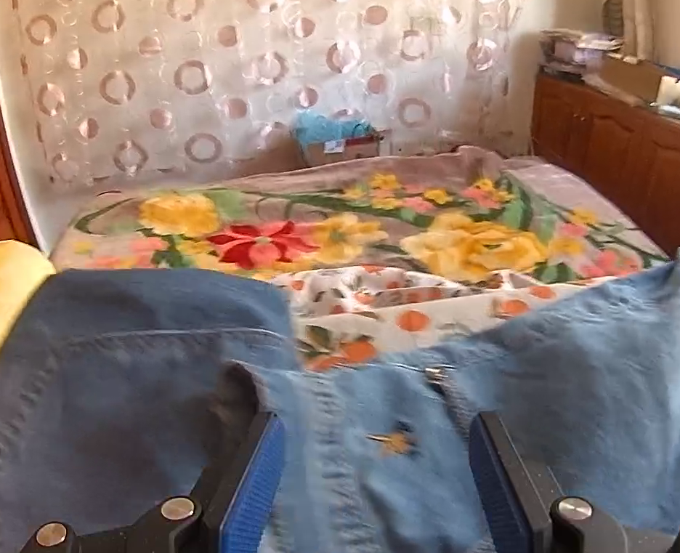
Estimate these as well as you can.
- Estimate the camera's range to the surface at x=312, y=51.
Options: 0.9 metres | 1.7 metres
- 1.7 metres
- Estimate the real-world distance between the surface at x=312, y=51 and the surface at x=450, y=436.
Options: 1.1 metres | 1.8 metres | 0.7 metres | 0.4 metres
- 1.8 metres
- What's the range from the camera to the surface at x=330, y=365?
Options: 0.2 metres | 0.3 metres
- 0.3 metres
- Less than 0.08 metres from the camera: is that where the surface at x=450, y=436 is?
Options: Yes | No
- No
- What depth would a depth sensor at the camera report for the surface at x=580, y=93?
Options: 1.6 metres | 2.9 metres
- 1.6 metres
